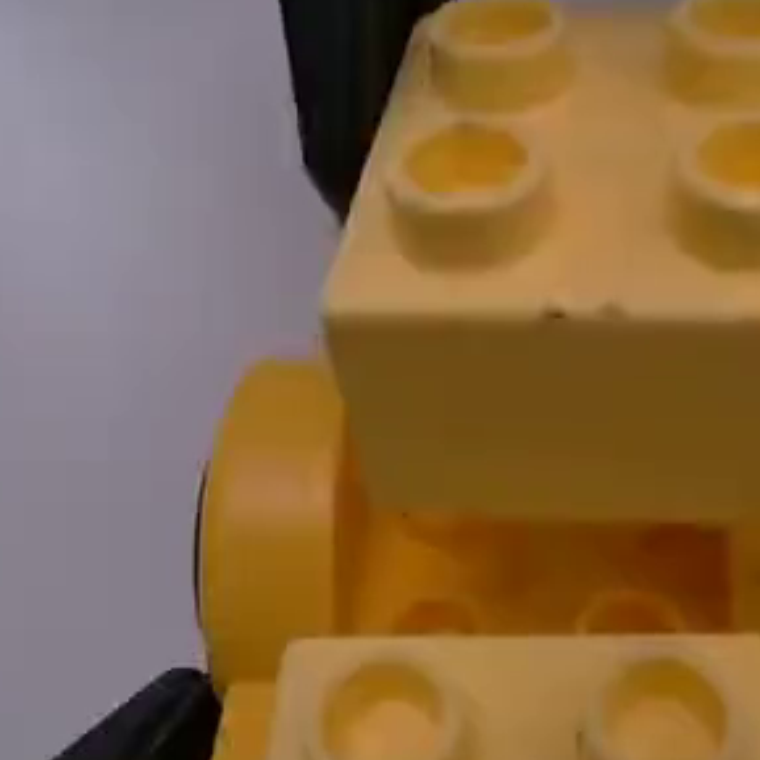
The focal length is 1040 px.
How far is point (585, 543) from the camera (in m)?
0.089
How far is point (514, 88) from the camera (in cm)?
7.2
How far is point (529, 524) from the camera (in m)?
0.090
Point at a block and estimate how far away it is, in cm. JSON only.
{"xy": [619, 301], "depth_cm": 5.9}
